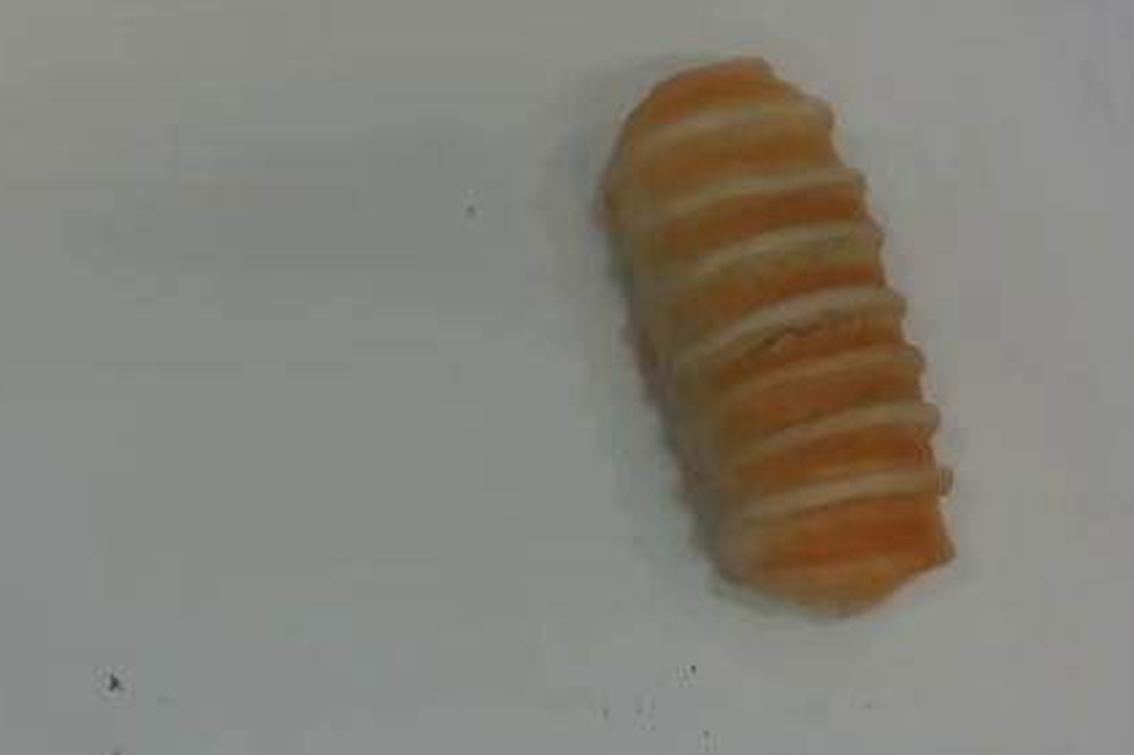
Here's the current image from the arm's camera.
In the real world, the longest dimension of the striped bread @ (769, 317) is about 0.148 metres.
The span of the striped bread @ (769, 317) from edge to edge is 0.064 metres.
Seen from the camera, the striped bread @ (769, 317) lies at a depth of 0.414 metres.
